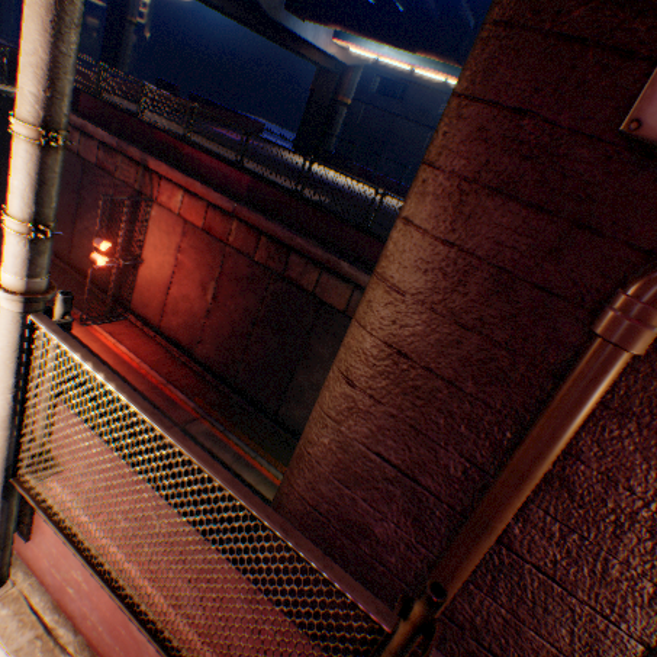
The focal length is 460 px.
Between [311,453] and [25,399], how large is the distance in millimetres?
2109

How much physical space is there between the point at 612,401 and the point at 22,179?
10.5 feet

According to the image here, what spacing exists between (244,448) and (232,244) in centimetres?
662

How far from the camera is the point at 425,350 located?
3.13m

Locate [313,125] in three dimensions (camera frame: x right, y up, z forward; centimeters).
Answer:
(-123, 1600, 3638)

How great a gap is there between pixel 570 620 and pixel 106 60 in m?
57.4

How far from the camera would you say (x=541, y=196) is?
263 centimetres

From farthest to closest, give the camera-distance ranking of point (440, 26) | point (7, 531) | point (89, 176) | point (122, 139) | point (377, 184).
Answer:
1. point (377, 184)
2. point (440, 26)
3. point (89, 176)
4. point (122, 139)
5. point (7, 531)

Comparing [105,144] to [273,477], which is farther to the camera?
[105,144]

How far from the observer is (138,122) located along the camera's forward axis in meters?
16.6

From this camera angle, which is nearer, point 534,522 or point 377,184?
point 534,522

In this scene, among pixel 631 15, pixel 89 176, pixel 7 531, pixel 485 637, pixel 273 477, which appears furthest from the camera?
pixel 89 176

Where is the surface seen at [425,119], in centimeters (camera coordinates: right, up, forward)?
(886, 1931, 4316)

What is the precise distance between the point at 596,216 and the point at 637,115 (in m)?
0.50

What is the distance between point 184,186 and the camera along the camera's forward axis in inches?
614

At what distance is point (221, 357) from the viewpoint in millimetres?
16539

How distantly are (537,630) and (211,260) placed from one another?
14.6 m

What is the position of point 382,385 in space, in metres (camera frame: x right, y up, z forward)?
(0.37, -0.40, 3.34)

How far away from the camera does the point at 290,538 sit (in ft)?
5.62

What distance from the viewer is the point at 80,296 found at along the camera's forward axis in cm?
1845

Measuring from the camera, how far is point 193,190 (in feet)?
50.6

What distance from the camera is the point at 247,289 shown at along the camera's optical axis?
15374mm

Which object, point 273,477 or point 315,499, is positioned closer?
point 315,499
